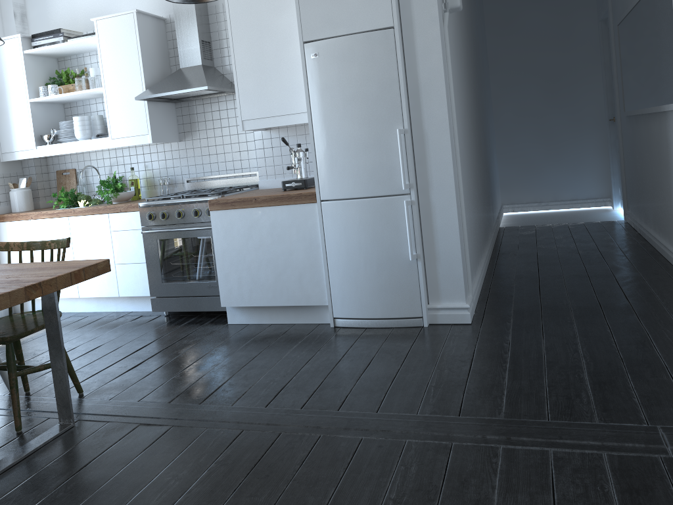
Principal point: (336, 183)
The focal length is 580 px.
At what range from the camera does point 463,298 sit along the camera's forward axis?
3.50 meters

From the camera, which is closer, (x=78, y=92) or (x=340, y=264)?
(x=340, y=264)

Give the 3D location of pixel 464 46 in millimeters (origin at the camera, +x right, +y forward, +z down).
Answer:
(1070, 4819, -1141)

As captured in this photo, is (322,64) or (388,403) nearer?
(388,403)

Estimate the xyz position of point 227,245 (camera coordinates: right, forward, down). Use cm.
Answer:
(-74, 390, 42)

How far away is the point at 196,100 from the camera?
4.83 m

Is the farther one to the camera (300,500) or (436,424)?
(436,424)

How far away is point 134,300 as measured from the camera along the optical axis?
4.67 m

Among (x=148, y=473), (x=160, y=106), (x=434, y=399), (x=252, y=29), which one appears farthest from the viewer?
(x=160, y=106)

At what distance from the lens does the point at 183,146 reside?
491 centimetres

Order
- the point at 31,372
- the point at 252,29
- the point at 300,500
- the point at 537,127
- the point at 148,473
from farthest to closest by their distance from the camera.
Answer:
the point at 537,127, the point at 252,29, the point at 31,372, the point at 148,473, the point at 300,500

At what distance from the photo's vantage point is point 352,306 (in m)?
3.63

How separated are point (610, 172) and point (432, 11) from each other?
4879mm

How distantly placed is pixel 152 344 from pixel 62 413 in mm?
1107

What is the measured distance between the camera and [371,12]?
11.3ft

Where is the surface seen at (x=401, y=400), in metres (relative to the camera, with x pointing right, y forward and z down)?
(0.29, 2.56, 0.96)

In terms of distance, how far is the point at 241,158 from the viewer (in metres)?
4.74

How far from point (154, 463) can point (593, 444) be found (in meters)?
1.63

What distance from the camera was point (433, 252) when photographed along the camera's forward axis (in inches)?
139

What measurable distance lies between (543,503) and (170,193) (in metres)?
3.85

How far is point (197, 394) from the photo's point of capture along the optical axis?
286cm

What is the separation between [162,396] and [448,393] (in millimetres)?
1406

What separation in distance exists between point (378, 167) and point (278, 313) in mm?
1231
